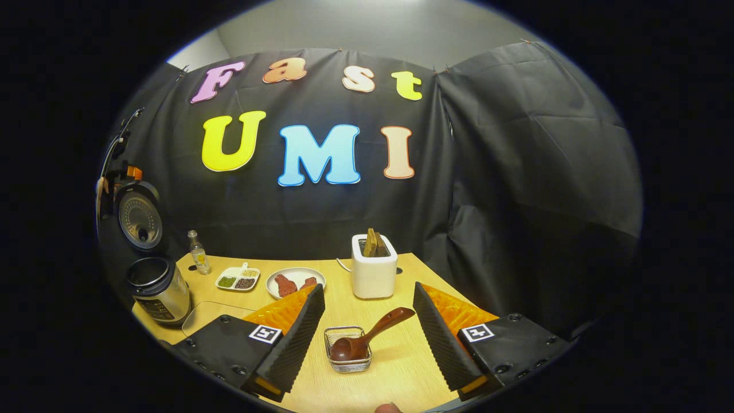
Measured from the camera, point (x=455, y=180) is 921mm away.
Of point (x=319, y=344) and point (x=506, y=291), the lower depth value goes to point (x=319, y=344).
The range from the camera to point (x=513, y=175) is 597mm.
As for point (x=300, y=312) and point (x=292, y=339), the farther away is point (x=300, y=312).
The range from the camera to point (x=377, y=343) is 295mm.
